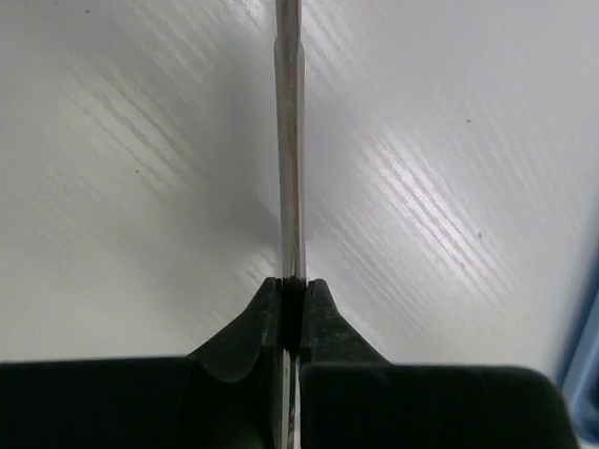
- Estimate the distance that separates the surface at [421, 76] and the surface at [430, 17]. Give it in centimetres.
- ~1.9 centimetres
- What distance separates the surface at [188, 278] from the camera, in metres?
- ~0.168 metres
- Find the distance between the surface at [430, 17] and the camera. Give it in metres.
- ~0.142 metres
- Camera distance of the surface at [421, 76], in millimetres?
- ~149 millimetres
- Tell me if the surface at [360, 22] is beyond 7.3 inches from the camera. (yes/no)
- no
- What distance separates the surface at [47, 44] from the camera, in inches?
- ~5.3 inches
